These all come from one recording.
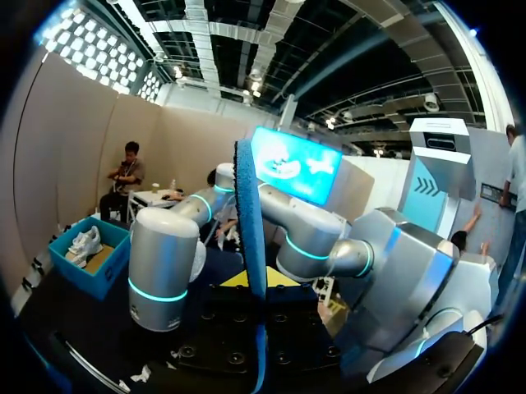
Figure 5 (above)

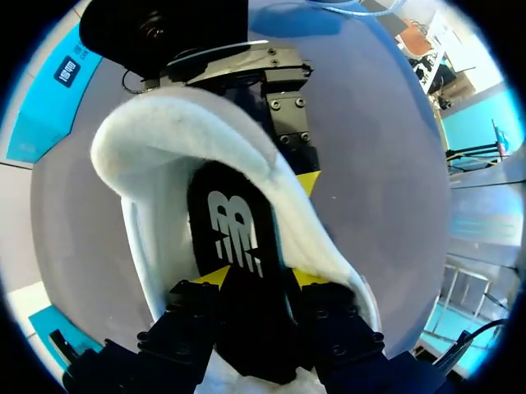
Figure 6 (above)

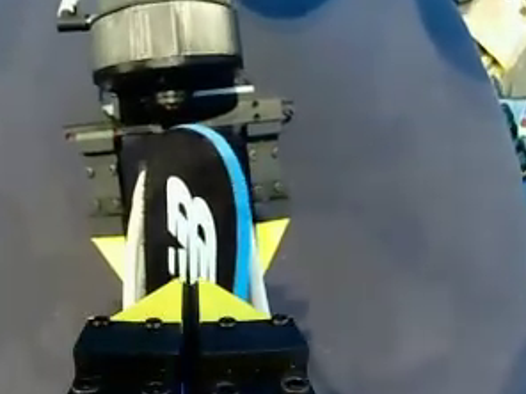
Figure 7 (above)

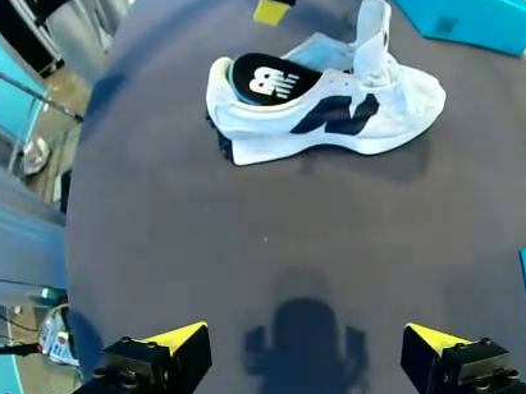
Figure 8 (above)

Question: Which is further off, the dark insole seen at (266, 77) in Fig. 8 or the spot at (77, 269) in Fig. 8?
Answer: the spot at (77, 269) in Fig. 8

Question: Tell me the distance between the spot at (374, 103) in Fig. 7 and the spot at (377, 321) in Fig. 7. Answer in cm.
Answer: 18 centimeters

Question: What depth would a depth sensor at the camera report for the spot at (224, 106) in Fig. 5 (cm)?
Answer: 646 centimeters

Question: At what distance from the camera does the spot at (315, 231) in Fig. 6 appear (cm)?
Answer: 8 centimeters

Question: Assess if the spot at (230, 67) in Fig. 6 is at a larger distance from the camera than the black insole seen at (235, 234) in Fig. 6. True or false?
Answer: false

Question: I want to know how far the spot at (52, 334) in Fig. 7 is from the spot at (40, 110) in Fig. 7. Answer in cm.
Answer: 19 centimeters

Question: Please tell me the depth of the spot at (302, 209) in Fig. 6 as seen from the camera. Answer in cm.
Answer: 7 centimeters

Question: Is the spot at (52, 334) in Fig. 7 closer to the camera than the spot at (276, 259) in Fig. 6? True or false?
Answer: false

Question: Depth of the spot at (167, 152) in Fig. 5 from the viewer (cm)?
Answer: 221 centimeters

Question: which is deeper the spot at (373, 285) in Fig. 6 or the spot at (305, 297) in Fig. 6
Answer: the spot at (373, 285) in Fig. 6

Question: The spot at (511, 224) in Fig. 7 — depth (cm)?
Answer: 31 centimeters

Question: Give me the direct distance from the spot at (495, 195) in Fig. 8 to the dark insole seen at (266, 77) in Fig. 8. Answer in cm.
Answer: 33 centimeters

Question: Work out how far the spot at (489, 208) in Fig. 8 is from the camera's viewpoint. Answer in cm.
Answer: 26 centimeters

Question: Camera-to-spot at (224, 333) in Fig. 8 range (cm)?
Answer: 26 centimeters

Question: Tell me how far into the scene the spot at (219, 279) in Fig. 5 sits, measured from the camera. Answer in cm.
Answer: 84 centimeters

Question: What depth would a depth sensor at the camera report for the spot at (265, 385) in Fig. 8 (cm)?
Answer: 24 centimeters

